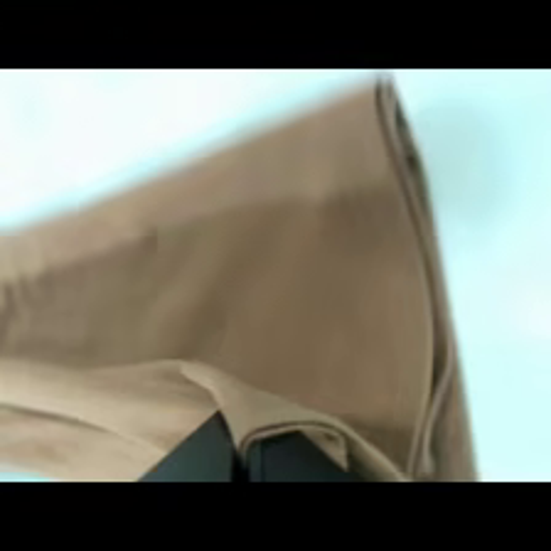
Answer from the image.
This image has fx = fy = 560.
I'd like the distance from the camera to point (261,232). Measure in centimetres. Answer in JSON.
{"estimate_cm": 24.7}
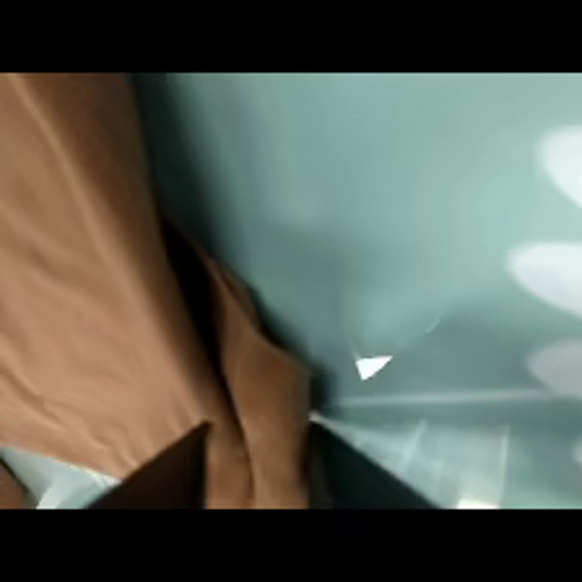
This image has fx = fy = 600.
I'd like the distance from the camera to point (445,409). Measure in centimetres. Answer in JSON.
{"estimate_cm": 14.7}
